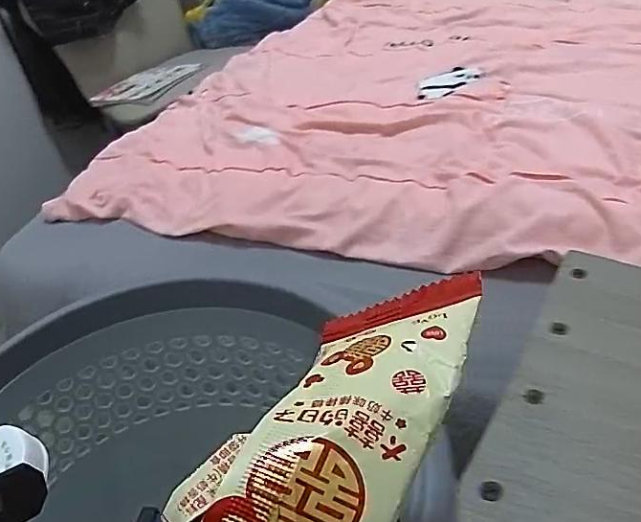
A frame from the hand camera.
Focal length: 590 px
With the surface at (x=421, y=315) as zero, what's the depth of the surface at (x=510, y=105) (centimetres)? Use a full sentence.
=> The difference in camera distance, the surface at (x=510, y=105) minus the surface at (x=421, y=315), is 54.1 cm.
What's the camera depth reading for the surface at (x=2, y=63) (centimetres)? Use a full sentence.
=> Looking through the camera, the surface at (x=2, y=63) is about 145.9 cm away.
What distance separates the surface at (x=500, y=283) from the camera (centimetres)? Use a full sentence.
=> The camera is separated from the surface at (x=500, y=283) by 47.7 cm.
